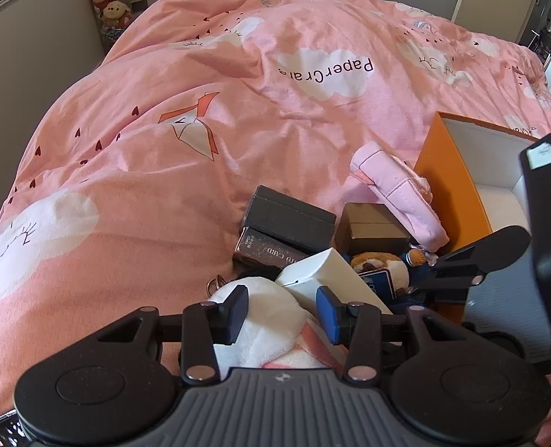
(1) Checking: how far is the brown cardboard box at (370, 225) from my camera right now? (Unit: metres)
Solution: approximately 0.240 m
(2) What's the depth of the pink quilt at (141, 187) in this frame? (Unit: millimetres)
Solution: approximately 224 mm
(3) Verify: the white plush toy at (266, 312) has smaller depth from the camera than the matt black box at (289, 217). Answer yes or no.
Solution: yes
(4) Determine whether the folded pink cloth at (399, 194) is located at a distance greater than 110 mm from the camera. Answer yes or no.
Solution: yes
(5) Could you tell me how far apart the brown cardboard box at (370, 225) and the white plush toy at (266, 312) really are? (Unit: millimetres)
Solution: approximately 134 mm
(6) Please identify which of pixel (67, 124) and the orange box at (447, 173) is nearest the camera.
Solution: the orange box at (447, 173)
